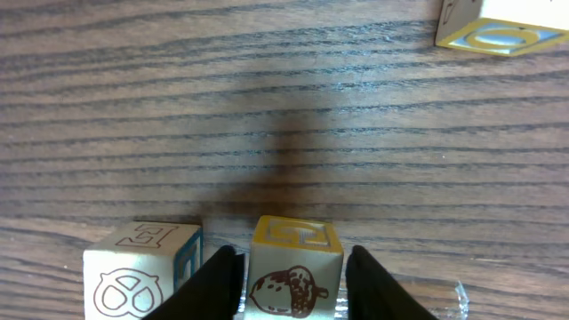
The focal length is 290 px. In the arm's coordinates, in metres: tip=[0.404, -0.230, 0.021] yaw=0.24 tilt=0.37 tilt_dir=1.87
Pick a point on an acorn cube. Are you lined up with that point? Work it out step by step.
Acorn cube: pixel (295, 283)
Where the gripper would land: (282, 262)
Error right in the picture ≈ 0.005 m
Error up in the picture ≈ -0.002 m
Picture right, in the arm's axes = (cos(yaw), sin(yaw)) = (cos(0.24), sin(0.24)) = (0.971, 0.238)
Picture up, in the arm's axes = (-sin(yaw), cos(yaw)) = (-0.238, 0.971)
Move = error right * picture right + error up * picture up = 0.005 * (0.971, 0.238) + (-0.002) * (-0.238, 0.971) = (0.005, -0.001) m
Goal = tip + move = (0.404, -0.230) + (0.005, -0.001) = (0.409, -0.231) m
Distance to move = sqrt(0.005^2 + (-0.001)^2) = 0.005 m
Lined up (within 0.02 m)? 0.005 < 0.02, so yes
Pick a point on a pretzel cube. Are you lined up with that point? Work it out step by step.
Pretzel cube: pixel (133, 277)
Where the gripper would land: (282, 262)
Error right in the picture ≈ -0.048 m
Error up in the picture ≈ -0.005 m
Picture right, in the arm's axes = (cos(yaw), sin(yaw)) = (cos(0.24), sin(0.24)) = (0.971, 0.238)
Picture up, in the arm's axes = (-sin(yaw), cos(yaw)) = (-0.238, 0.971)
Move = error right * picture right + error up * picture up = -0.048 * (0.971, 0.238) + (-0.005) * (-0.238, 0.971) = (-0.045, -0.016) m
Goal = tip + move = (0.404, -0.230) + (-0.045, -0.016) = (0.359, -0.246) m
Distance to move = sqrt((-0.045)^2 + (-0.016)^2) = 0.048 m
Lined up (within 0.02 m)? 0.048 >= 0.02, so no
